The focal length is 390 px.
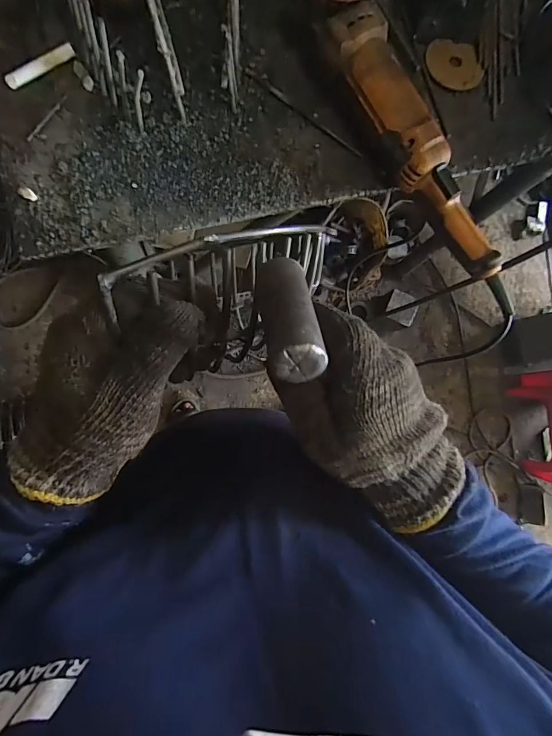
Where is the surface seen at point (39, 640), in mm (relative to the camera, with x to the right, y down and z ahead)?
(-107, 124, 178)

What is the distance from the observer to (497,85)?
0.49 meters

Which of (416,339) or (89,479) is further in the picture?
(416,339)

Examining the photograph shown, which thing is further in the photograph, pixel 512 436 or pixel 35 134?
pixel 512 436

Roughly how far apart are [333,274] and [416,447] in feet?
3.31

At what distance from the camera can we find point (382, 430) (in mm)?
240

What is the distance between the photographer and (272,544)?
251 mm

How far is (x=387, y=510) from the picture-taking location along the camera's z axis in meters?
0.27

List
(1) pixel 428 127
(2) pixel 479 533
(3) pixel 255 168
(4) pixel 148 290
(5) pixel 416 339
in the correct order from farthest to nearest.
(5) pixel 416 339 > (3) pixel 255 168 > (1) pixel 428 127 > (2) pixel 479 533 > (4) pixel 148 290

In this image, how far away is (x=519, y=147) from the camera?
18.92 inches

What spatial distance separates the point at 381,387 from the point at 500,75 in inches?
19.89

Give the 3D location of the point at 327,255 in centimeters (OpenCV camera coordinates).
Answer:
(15.7, -34.1, 119.1)

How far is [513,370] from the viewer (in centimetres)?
145.6

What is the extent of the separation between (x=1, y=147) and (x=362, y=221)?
993 mm

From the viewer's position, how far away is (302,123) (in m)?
0.47

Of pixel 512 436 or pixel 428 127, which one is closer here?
pixel 428 127

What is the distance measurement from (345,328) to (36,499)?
21.0 centimetres

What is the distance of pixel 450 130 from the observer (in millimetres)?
489

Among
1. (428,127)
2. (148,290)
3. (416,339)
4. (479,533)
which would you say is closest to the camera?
(148,290)

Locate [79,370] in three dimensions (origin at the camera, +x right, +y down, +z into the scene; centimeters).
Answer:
(-10.6, 0.1, 21.2)

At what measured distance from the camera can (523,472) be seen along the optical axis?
54.93 inches

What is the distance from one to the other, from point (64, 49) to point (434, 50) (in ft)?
1.43
